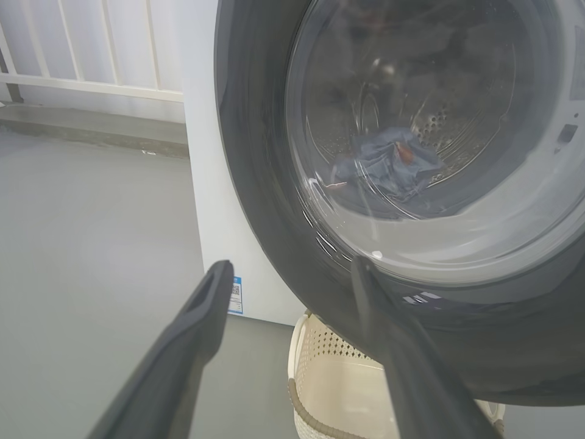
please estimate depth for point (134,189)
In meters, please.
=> Somewhere near 1.082 meters.
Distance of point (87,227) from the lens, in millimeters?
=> Roughly 879 millimeters.
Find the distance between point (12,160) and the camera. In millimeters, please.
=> Point (12,160) sits about 1209 millimeters away.
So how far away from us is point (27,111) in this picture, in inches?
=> Close to 52.2 inches.
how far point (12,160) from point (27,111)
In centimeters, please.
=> Close to 26.8 centimeters.
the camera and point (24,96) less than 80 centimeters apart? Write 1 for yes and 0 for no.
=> 0
